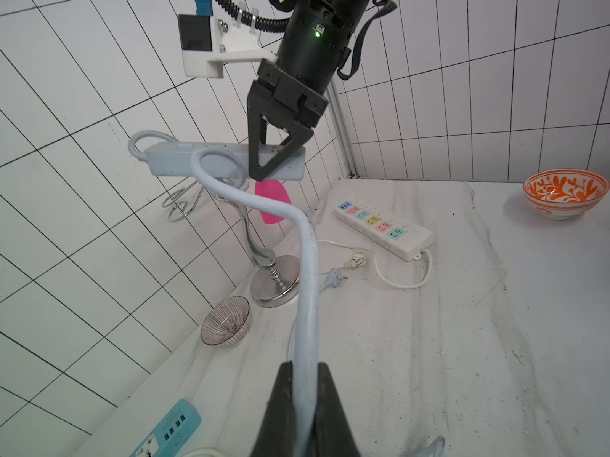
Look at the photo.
> How far away from the viewer does the spot at pixel (328,14) sit? [inches]
approximately 8.5 in
> I'm wondering how far the spot at pixel (328,14) is from the spot at pixel (345,185). [inches]
approximately 26.6 in
> In this picture, how far from the camera is the spot at pixel (345,185)? [inches]
approximately 34.7 in
> Distance between the spot at pixel (85,119) and the spot at pixel (499,375) please
[inches]
approximately 29.6 in
> Between the spot at pixel (583,372) and the spot at pixel (21,225), what's closest to the camera?
the spot at pixel (583,372)
> What is the depth value of the spot at pixel (499,375)? [inches]
approximately 13.7 in
